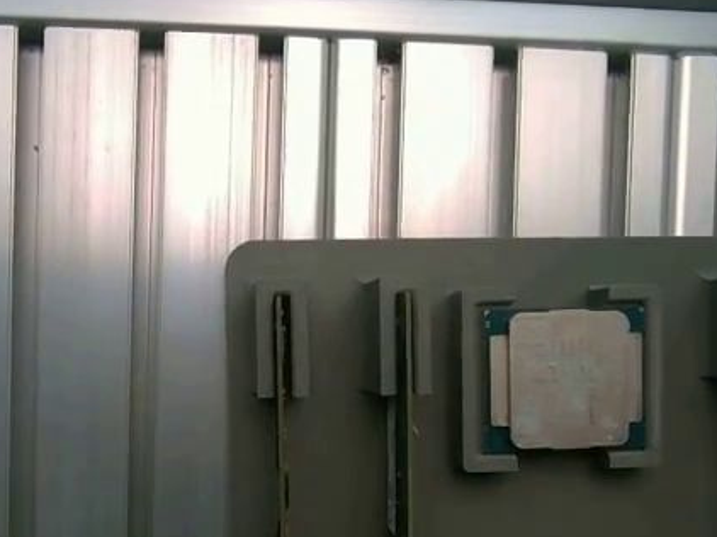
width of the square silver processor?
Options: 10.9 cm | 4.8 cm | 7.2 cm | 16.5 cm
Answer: 4.8 cm
